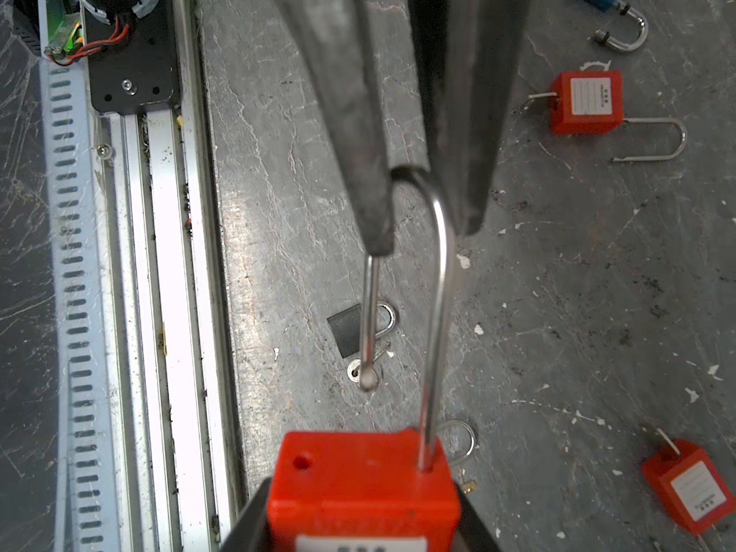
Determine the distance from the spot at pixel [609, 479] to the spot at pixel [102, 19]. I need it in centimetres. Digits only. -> 52.7
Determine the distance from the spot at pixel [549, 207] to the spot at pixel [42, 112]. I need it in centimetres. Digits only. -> 42.6
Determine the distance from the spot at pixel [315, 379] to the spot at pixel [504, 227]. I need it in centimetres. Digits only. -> 18.9
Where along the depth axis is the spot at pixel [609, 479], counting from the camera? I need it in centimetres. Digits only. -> 27.9
